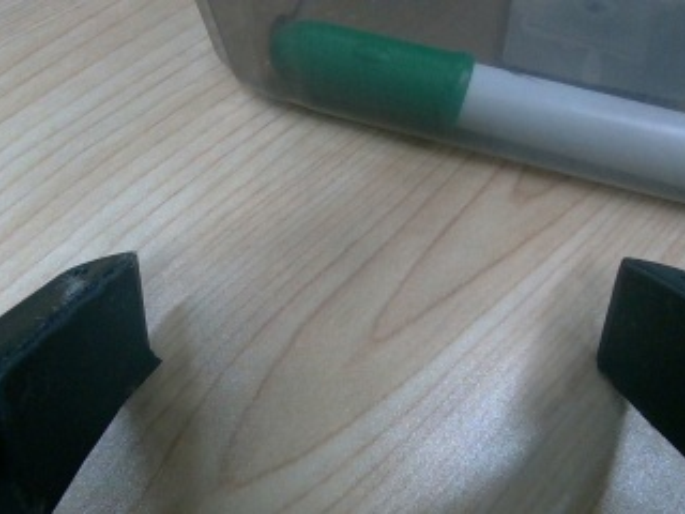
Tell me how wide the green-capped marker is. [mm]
The width across the green-capped marker works out to 18 mm.
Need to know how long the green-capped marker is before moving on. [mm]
At its longest, the green-capped marker measures roughly 47 mm.
